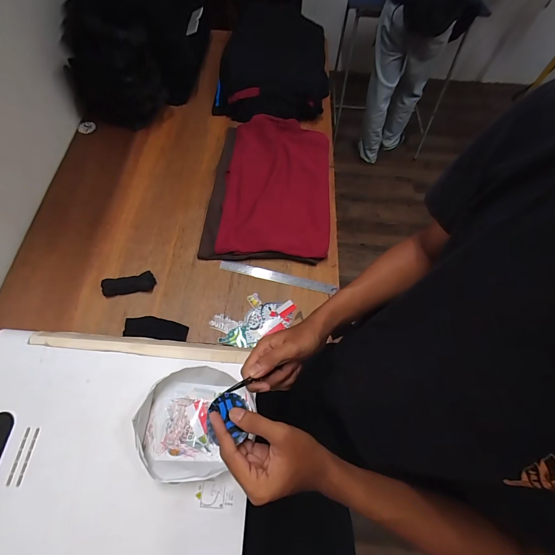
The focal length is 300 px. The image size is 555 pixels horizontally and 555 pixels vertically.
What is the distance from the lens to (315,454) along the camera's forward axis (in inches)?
12.93

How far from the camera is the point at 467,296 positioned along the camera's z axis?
428 millimetres

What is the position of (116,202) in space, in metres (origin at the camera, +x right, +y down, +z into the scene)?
(-0.477, -0.222, 0.888)

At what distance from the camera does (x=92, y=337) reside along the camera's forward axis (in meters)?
0.585

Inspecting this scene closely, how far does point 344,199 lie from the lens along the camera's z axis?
200.1 centimetres

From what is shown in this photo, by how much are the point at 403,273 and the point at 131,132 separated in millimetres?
1063

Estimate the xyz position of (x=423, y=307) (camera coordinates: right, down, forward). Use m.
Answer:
(0.216, 0.044, 0.442)

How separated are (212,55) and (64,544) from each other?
1586 mm

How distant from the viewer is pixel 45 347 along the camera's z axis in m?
0.560

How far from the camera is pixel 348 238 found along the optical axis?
1.839m

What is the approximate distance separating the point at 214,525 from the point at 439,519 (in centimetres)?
33.3

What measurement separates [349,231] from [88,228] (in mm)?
1411

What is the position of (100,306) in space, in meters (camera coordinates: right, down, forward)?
(-0.464, 0.076, 0.784)

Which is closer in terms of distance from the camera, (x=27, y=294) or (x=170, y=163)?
(x=27, y=294)

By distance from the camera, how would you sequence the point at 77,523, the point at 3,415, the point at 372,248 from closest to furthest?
the point at 77,523 < the point at 3,415 < the point at 372,248

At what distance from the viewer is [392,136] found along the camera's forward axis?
7.041ft

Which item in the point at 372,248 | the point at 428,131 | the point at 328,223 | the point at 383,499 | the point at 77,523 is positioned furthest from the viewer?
the point at 428,131

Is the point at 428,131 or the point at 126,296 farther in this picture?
the point at 428,131

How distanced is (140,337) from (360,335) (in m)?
0.428

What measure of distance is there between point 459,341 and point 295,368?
237mm

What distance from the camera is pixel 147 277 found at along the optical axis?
2.609 feet

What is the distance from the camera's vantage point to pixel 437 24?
1.366 m

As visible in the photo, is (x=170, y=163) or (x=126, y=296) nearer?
(x=126, y=296)
